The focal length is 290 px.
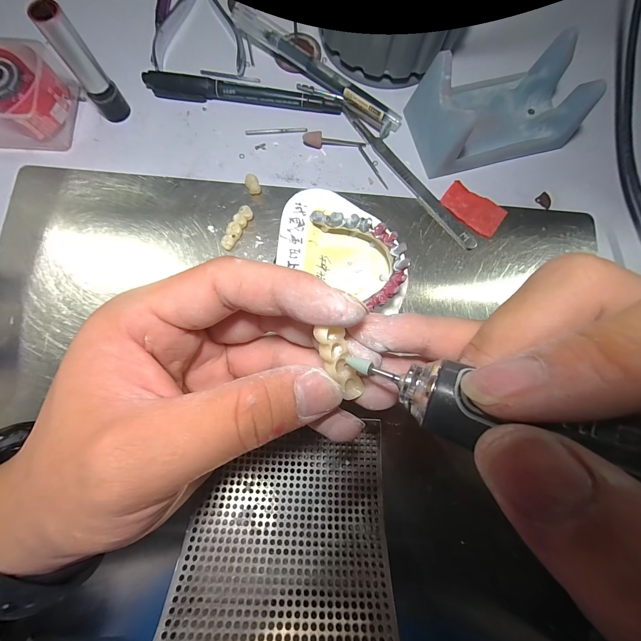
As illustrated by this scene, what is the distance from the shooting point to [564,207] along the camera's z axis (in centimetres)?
21.0

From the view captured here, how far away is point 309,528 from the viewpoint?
0.476 ft

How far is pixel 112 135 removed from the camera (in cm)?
20.4

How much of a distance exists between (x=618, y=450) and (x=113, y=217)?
0.837 ft

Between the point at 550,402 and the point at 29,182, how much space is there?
0.300 metres

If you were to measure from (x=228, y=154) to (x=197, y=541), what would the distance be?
0.234 metres

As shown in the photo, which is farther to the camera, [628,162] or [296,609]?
[628,162]

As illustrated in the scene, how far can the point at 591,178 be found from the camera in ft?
0.706

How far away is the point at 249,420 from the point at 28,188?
0.239 metres

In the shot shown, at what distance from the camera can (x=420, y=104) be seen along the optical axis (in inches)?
7.79

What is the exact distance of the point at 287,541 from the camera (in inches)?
5.56

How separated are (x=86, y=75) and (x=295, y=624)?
312 mm

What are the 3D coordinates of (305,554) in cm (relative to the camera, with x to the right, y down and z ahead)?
(-0.7, 11.2, 13.8)

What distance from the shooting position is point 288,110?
20.9 cm

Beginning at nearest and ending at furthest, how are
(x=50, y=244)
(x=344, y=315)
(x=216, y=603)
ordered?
(x=344, y=315), (x=216, y=603), (x=50, y=244)

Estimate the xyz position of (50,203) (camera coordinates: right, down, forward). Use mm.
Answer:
(-180, -78, 191)

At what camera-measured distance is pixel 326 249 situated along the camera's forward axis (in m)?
0.142

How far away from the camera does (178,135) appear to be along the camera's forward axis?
205 millimetres

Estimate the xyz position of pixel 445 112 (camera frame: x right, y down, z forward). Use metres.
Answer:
(0.079, -0.131, 0.182)

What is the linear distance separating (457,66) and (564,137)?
0.315 feet

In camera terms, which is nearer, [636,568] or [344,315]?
[636,568]

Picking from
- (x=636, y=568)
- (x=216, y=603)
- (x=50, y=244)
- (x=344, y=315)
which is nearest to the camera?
(x=636, y=568)

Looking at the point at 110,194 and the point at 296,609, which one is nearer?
the point at 296,609
